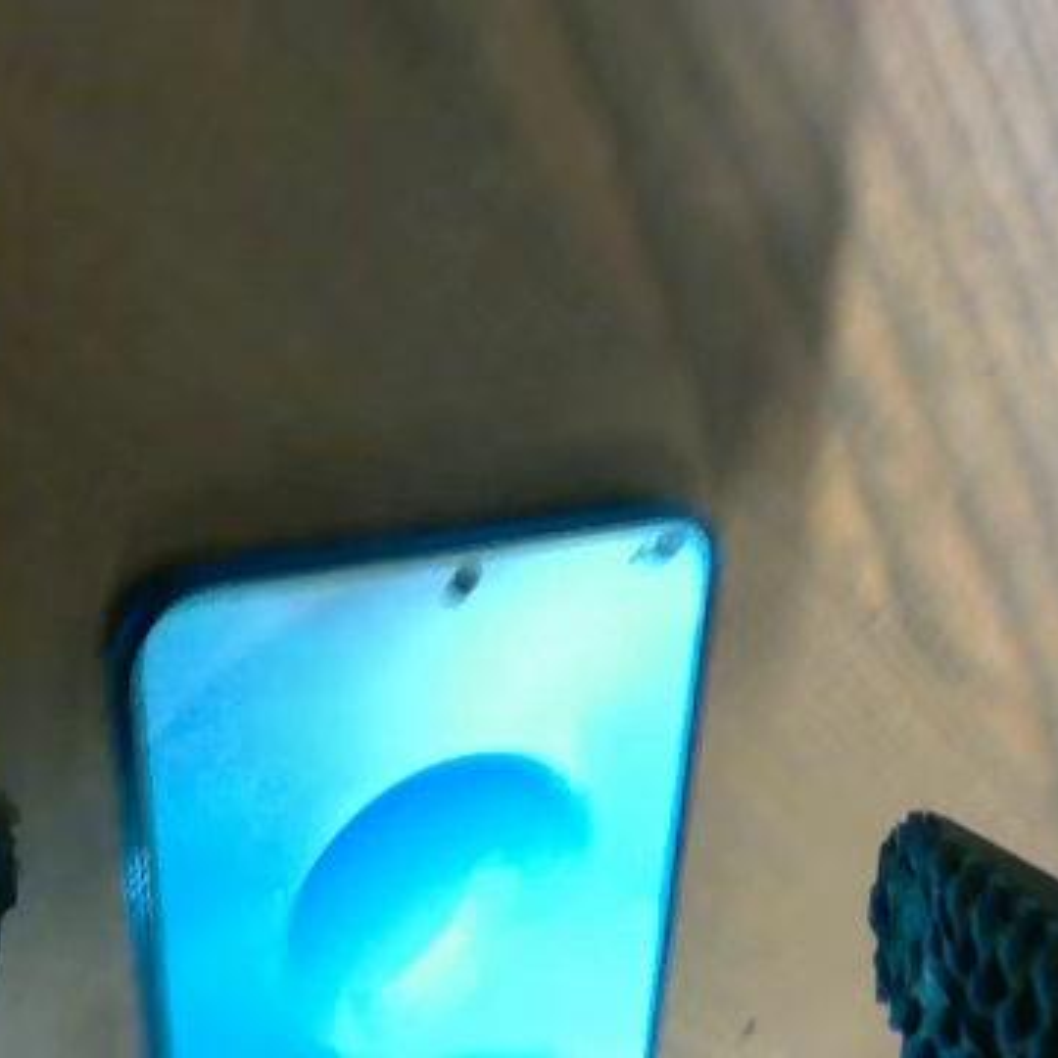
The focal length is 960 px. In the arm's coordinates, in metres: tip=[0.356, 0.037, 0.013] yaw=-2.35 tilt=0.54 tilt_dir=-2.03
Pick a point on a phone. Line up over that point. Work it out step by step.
Phone: at (407, 703)
Spot straight below the gripper: (367, 801)
Offset right in the image ≈ 0.005 m
Offset up in the image ≈ 0.011 m
Image right, in the arm's axes = (cos(yaw), sin(yaw)) = (cos(-2.35), sin(-2.35)) = (-0.703, -0.711)
Image up, in the arm's axes = (-sin(yaw), cos(yaw)) = (0.711, -0.703)
Move = offset right × image right + offset up × image up = 0.005 × (-0.703, -0.711) + 0.011 × (0.711, -0.703) = (0.004, -0.011) m
Target = tip + move = (0.356, 0.037) + (0.004, -0.011) = (0.360, 0.026) m
Length of the move = √(0.004² + (-0.011)²) = 0.012 m
Already lined up (within 0.02 m)? 0.012 < 0.02, so yes
